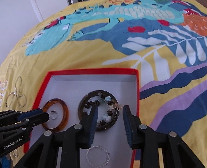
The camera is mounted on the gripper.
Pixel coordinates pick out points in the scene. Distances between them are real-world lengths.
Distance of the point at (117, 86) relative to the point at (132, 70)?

approximately 43 mm

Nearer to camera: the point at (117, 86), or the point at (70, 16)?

the point at (117, 86)

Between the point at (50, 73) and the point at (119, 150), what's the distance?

approximately 217 mm

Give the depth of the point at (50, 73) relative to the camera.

approximately 219 mm

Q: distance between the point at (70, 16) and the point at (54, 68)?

approximately 491 mm

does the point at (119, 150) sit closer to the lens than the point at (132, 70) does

yes

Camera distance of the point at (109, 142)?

approximately 142 mm

